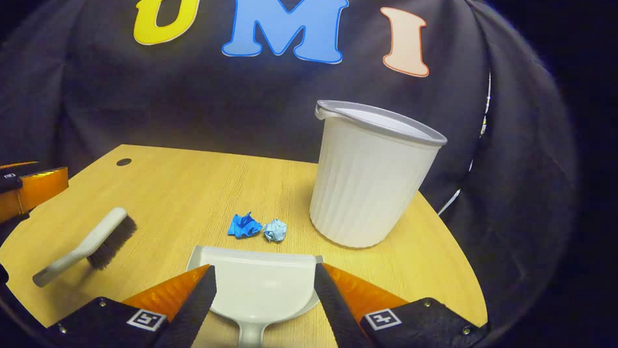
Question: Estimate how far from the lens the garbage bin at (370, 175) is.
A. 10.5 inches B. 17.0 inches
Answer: A

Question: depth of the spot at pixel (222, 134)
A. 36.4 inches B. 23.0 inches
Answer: B

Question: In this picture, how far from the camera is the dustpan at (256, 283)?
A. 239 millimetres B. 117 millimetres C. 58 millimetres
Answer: A

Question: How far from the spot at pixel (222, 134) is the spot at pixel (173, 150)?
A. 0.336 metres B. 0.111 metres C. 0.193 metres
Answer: C

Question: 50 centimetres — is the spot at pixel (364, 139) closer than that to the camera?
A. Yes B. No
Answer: A

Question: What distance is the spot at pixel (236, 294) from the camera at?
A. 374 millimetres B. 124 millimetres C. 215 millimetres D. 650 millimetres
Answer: C

